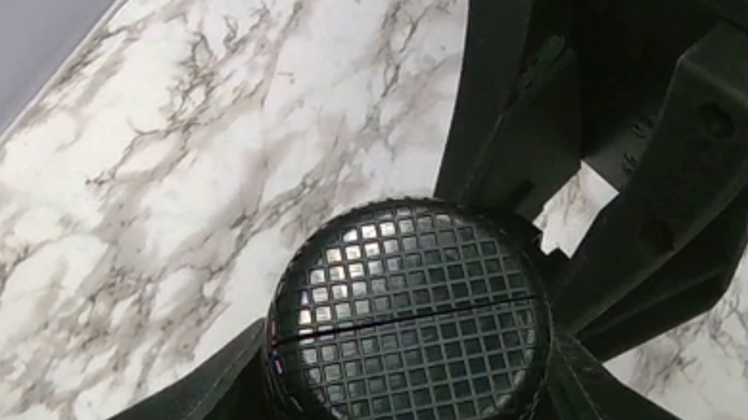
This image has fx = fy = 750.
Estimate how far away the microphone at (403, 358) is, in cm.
11.6
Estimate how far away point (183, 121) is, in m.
0.575
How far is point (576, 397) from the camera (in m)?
0.111
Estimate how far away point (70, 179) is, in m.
0.563
